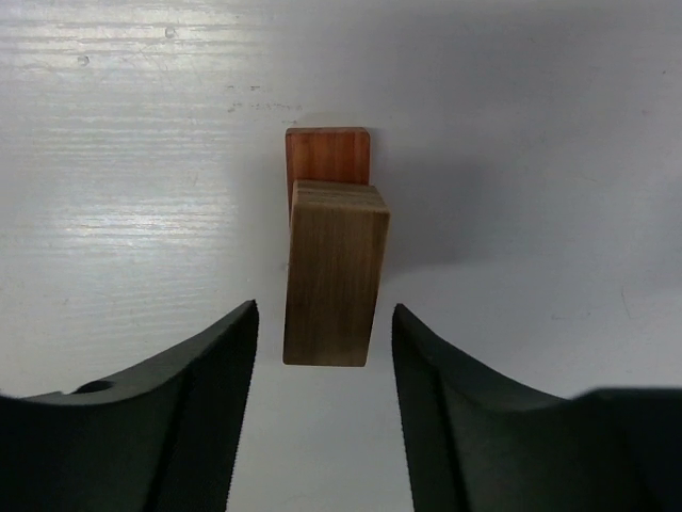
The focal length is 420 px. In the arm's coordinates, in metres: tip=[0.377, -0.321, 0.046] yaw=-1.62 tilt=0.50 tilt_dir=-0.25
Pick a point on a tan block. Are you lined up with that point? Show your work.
Tan block: pixel (335, 280)
Going straight down, the gripper lands at: (322, 308)
Error right in the image ≈ 0.003 m
Error up in the image ≈ 0.017 m
Image right, in the arm's axes = (cos(yaw), sin(yaw)) = (cos(-1.62), sin(-1.62)) = (-0.049, -0.999)
Image up, in the arm's axes = (-sin(yaw), cos(yaw)) = (0.999, -0.049)
Move = error right × image right + error up × image up = 0.003 × (-0.049, -0.999) + 0.017 × (0.999, -0.049) = (0.017, -0.004) m
Goal = tip + move = (0.377, -0.321) + (0.017, -0.004) = (0.394, -0.325) m
Distance to move = √(0.017² + (-0.004)²) = 0.017 m
Lined up (within 0.02 m)? 0.017 < 0.02, so yes
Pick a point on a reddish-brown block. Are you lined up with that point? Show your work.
Reddish-brown block: pixel (328, 155)
Going straight down, the gripper lands at: (322, 308)
Error right in the image ≈ 0.003 m
Error up in the image ≈ 0.051 m
Image right, in the arm's axes = (cos(yaw), sin(yaw)) = (cos(-1.62), sin(-1.62)) = (-0.049, -0.999)
Image up, in the arm's axes = (-sin(yaw), cos(yaw)) = (0.999, -0.049)
Move = error right × image right + error up × image up = 0.003 × (-0.049, -0.999) + 0.051 × (0.999, -0.049) = (0.051, -0.005) m
Goal = tip + move = (0.377, -0.321) + (0.051, -0.005) = (0.428, -0.326) m
Distance to move = √(0.051² + (-0.005)²) = 0.051 m
Lined up (within 0.02 m)? 0.051 ≥ 0.02, so no
